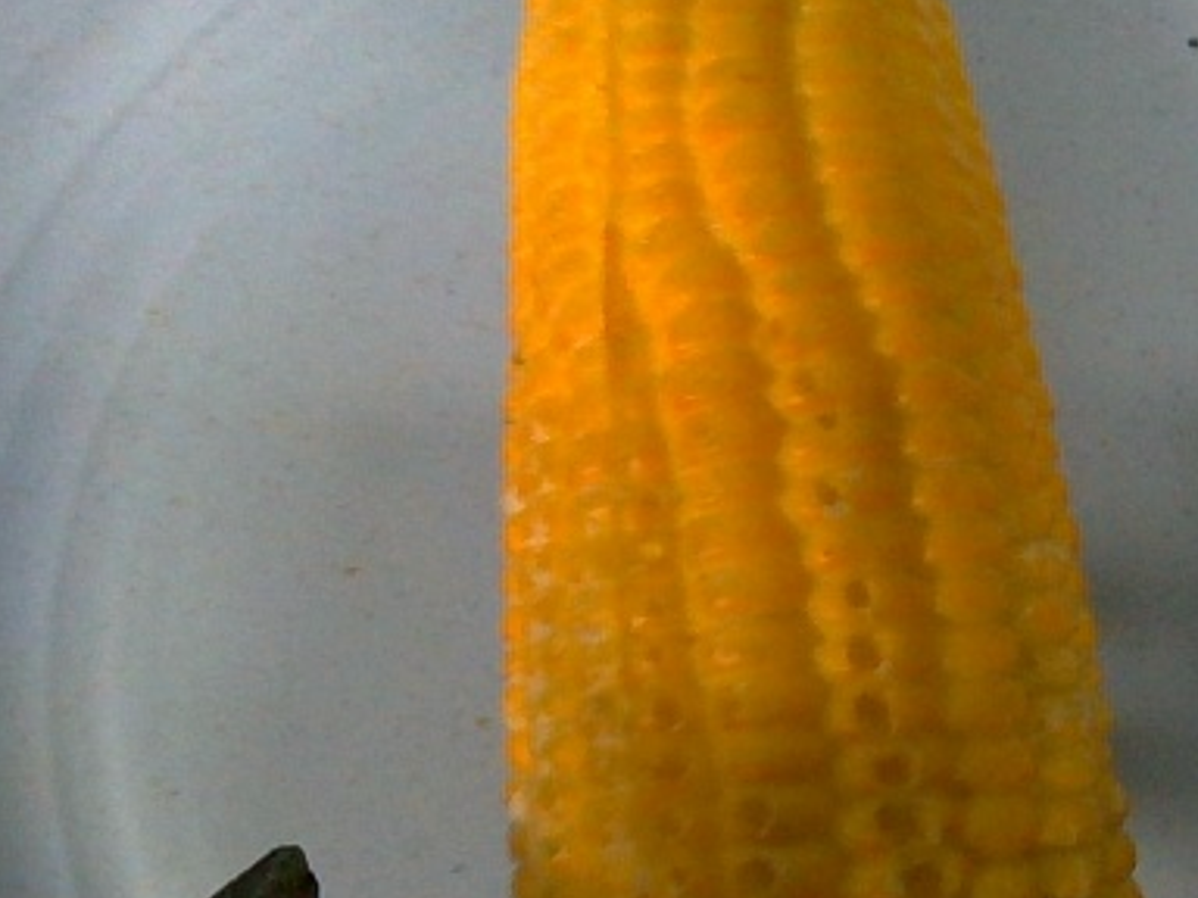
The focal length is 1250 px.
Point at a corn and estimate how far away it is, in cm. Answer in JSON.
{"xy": [803, 612], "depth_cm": 8.0}
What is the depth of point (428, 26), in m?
0.134
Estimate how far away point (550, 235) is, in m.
0.094
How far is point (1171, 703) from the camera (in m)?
0.122
